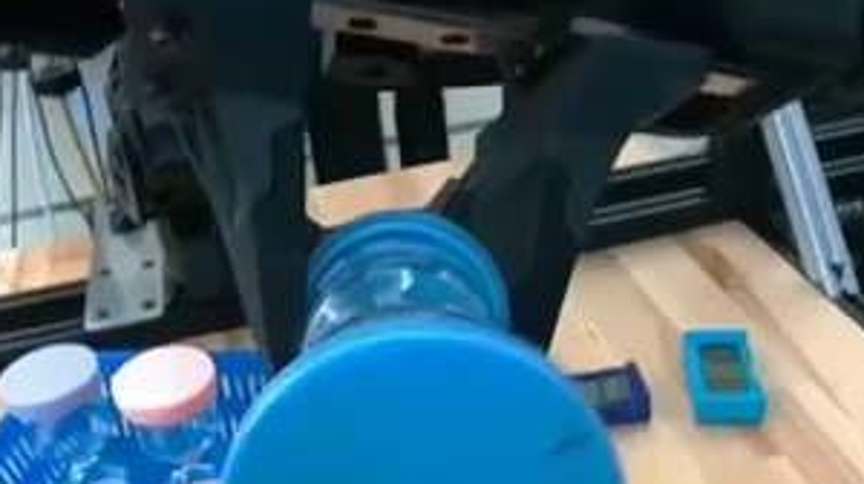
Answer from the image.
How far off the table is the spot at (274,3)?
It's 28.6 cm up.
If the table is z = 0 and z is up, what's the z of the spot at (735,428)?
Its height is 0.0 cm.
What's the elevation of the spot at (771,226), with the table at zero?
Its height is 0.0 cm.
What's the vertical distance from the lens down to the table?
It's 33.1 cm up.
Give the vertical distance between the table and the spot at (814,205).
Its height is 3.7 cm.
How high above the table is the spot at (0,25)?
It's 27.9 cm up.
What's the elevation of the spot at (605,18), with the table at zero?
It's 26.5 cm up.
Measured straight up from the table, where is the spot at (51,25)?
Its height is 27.7 cm.
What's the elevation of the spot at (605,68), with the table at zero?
Its height is 26.4 cm.
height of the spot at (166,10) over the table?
It's 28.7 cm up.
